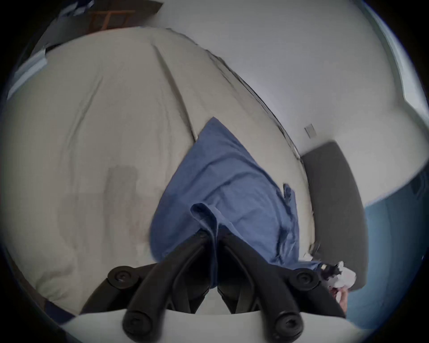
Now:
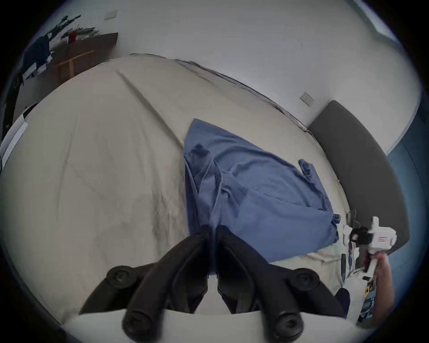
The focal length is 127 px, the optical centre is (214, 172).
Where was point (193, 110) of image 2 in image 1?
[212, 107]
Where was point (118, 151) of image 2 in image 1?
[139, 122]
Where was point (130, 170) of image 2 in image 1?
[147, 144]
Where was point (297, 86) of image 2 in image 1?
[306, 116]
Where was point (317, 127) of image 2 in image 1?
[309, 159]
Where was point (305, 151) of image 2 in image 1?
[292, 177]
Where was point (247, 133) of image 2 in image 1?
[249, 145]
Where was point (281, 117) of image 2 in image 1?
[281, 139]
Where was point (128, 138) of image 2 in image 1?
[151, 113]
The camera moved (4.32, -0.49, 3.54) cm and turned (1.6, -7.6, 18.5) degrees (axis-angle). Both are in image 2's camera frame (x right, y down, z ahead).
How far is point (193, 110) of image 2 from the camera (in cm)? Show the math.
In image 1: (212, 107)
Lens distortion: too large to triangulate
Estimated depth ≈ 36.8 cm
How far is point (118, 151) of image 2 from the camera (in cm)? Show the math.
In image 1: (139, 122)
Lens distortion: too large to triangulate
Estimated depth ≈ 19.9 cm
